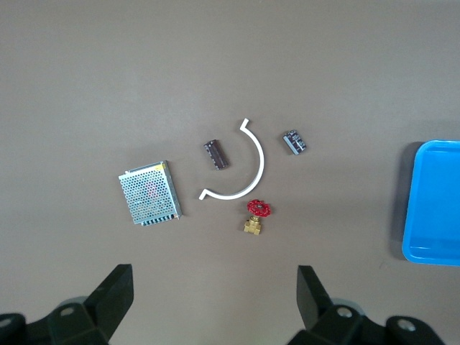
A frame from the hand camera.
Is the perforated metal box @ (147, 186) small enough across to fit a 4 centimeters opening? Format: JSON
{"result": false}

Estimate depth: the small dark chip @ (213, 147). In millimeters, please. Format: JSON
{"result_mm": 584}

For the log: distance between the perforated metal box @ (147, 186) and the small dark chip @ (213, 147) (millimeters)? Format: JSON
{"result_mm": 161}

